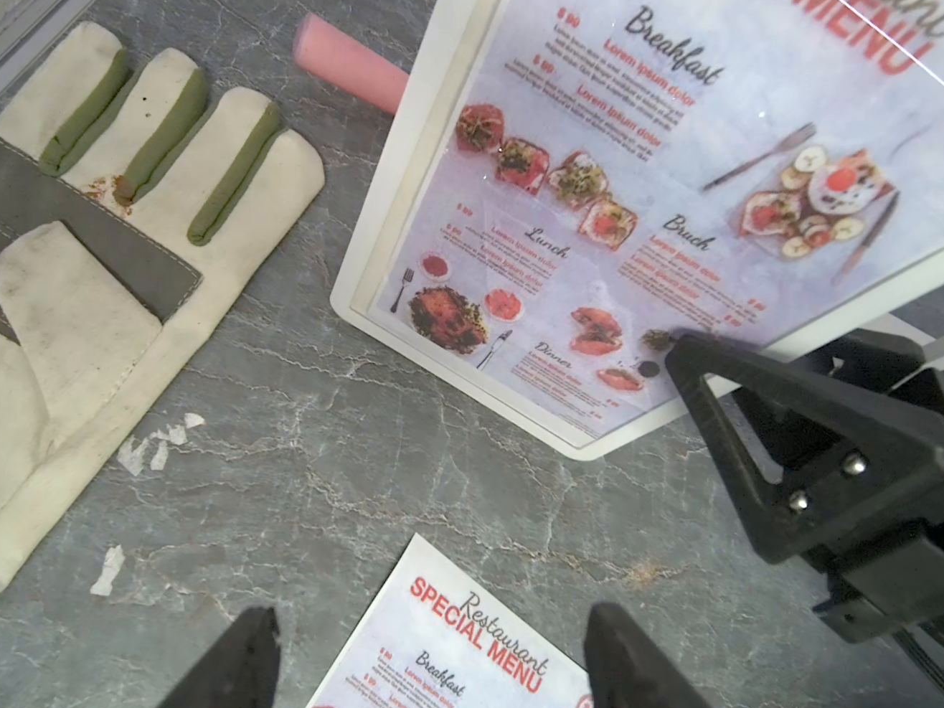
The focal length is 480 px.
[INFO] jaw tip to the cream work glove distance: 233 millimetres
